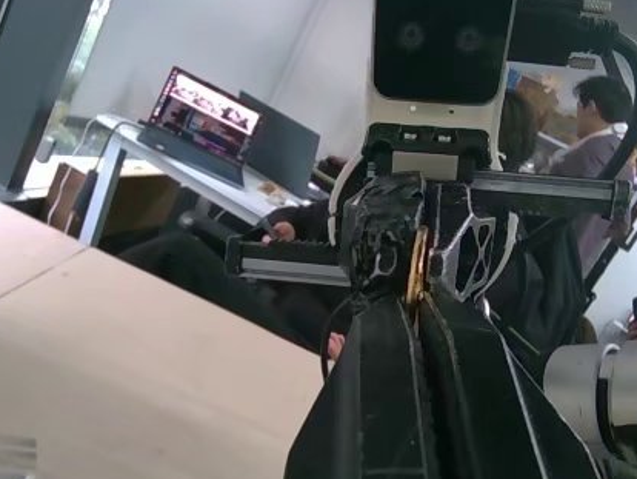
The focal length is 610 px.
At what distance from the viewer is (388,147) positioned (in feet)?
0.64

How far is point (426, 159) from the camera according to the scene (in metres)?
0.19

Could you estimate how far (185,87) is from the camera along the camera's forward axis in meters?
1.66

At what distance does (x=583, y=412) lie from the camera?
0.32m

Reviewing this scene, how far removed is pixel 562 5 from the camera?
18.0 centimetres

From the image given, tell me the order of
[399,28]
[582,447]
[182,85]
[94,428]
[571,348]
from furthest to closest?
[182,85]
[94,428]
[571,348]
[399,28]
[582,447]

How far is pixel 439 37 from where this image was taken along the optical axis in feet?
0.57

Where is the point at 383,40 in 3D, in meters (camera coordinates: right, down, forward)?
(0.019, -0.059, 0.183)

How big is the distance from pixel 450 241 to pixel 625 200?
71 millimetres

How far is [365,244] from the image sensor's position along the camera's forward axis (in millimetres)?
131

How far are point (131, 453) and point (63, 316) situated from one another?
0.605 ft

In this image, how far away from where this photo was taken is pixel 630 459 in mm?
310

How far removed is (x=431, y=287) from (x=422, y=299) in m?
0.01

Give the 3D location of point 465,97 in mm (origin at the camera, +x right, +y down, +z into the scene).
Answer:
(44, -42, 181)

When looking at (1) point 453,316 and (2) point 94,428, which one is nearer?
(1) point 453,316

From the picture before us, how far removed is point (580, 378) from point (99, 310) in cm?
44.9

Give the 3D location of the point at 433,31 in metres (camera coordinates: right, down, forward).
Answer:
(0.033, -0.059, 0.174)

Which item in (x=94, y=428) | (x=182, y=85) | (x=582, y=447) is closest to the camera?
(x=582, y=447)

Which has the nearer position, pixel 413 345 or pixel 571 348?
pixel 413 345

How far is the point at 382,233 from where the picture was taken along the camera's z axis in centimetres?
13.1

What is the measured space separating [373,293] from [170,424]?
0.41 meters

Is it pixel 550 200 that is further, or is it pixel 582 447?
pixel 550 200

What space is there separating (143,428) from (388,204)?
1.222 ft
